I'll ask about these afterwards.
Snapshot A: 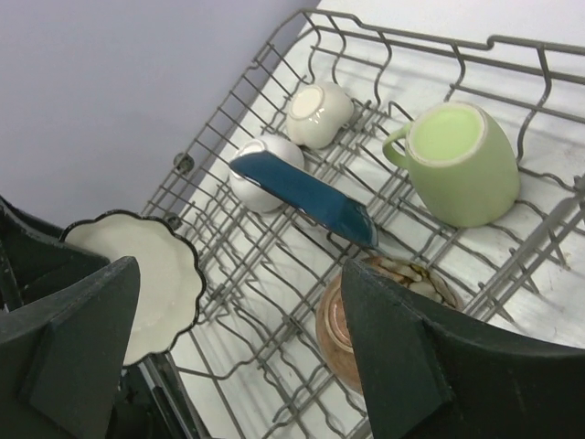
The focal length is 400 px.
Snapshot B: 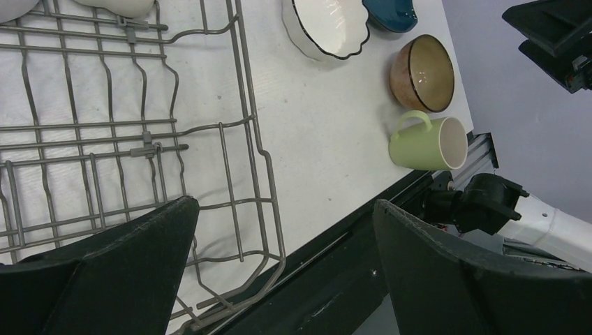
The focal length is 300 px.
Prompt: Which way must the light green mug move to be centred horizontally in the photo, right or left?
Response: Left.

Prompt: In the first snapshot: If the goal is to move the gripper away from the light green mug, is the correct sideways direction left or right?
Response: Left.

